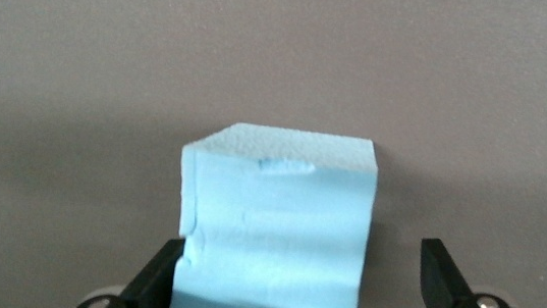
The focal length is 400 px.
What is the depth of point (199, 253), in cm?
11.9
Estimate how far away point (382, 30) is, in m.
0.161
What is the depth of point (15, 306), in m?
0.182
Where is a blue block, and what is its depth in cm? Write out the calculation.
Location: (278, 199)
Endpoints: (180, 230), (364, 253)
Apparent size = sqrt((364 - 180)^2 + (253 - 230)^2) = 185 px
Actual size ≈ 5.6 cm
Depth = focal length * actual size / apparent size = 400 * 5.6 / 185 = 12.1 cm
